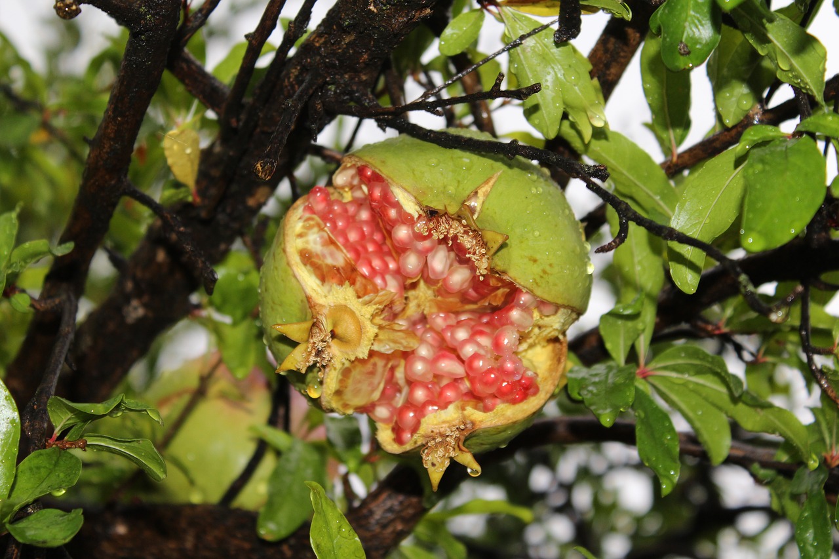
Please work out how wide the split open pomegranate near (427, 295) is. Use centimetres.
Somewhere near 8.3 cm.

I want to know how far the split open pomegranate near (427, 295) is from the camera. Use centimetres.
Roughly 32.0 cm.

